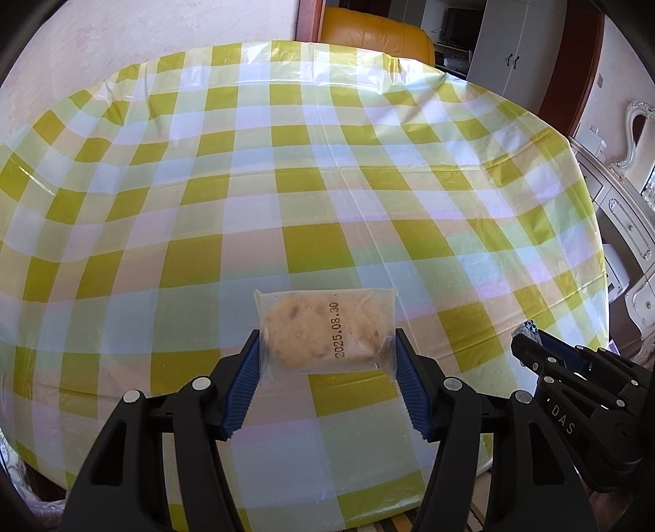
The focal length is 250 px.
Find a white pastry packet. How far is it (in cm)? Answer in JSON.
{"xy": [312, 331], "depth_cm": 10.9}
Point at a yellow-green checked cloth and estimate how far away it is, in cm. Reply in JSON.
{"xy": [201, 178], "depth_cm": 27.5}
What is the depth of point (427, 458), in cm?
12.6
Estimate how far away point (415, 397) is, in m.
0.076
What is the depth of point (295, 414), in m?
0.140
